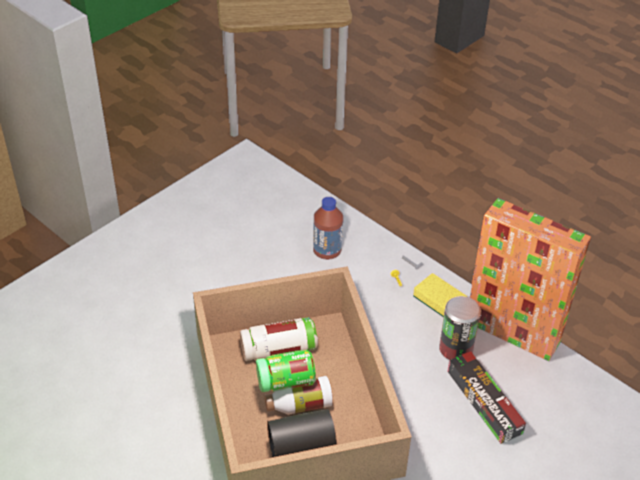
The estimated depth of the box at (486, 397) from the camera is 1.81 meters.
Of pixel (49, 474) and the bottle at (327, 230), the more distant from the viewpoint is the bottle at (327, 230).
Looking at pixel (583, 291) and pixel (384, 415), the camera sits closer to pixel (384, 415).
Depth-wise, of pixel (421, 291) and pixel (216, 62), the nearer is pixel (421, 291).
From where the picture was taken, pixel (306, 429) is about 1.70 meters away.
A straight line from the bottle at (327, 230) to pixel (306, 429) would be 0.49 meters long.
